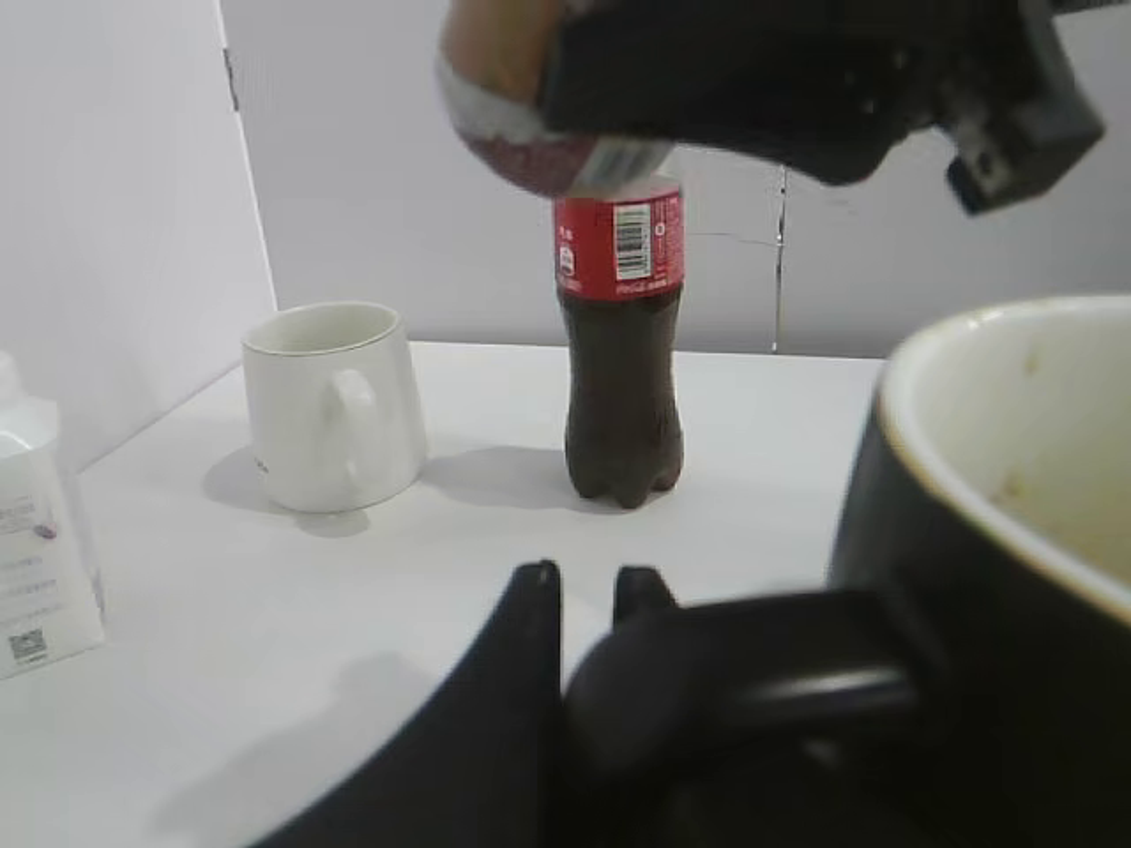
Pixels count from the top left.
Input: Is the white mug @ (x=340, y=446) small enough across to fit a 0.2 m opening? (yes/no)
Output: yes
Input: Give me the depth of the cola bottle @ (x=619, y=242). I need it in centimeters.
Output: 39.5 cm
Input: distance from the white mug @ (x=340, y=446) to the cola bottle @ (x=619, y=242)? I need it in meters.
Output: 0.172 m
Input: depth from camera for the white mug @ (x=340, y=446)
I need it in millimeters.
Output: 435 mm
